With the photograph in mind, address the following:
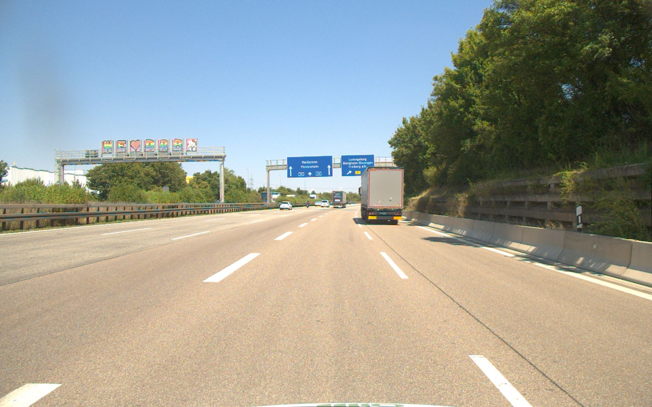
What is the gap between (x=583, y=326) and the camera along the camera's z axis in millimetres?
7058

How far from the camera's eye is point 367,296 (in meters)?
9.09

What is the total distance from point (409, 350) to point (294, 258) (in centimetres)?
965

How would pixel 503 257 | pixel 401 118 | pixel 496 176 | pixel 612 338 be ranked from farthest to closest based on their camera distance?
pixel 401 118 → pixel 496 176 → pixel 503 257 → pixel 612 338

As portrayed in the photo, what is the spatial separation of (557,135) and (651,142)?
5.29m

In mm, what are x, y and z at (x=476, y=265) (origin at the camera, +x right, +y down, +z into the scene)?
(3735, 1598, 14083)

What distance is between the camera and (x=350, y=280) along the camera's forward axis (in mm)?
11130

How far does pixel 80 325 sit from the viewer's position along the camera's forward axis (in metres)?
6.79

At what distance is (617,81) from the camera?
57.6 feet

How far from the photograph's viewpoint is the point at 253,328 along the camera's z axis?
22.0ft

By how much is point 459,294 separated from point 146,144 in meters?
69.9

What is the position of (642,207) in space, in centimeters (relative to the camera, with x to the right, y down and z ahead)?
(808, 17, 1424)

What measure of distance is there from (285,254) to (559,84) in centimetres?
1470

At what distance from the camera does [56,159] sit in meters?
71.4

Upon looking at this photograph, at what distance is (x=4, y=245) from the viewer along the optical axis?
17.8 meters

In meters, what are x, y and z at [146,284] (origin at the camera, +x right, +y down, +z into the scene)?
(-3.41, 1.48, 10.11)

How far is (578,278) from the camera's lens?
11.7 metres

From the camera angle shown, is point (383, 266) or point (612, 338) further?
point (383, 266)

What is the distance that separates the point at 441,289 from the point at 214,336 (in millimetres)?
5056

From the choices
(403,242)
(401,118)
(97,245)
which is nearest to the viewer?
(97,245)

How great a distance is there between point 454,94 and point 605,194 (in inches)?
848

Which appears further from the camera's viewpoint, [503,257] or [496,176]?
[496,176]

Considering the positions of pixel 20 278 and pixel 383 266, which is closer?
pixel 20 278
